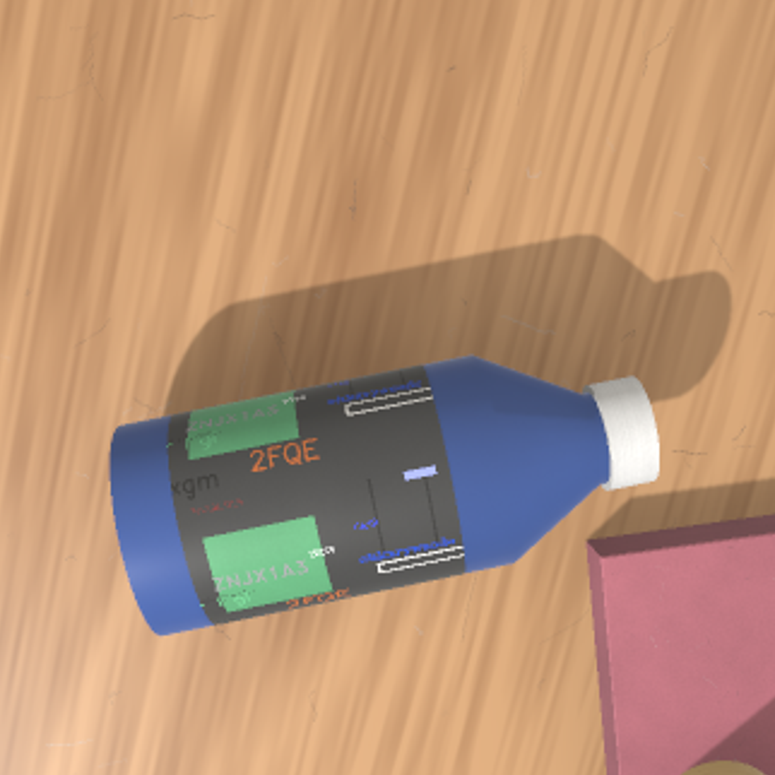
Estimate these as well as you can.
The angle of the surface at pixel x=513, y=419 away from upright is 47 deg.
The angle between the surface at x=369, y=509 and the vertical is 89 deg.
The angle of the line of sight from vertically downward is 8 deg.
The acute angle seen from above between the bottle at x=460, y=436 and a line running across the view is 11 deg.
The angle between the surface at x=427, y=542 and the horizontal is 24 deg.
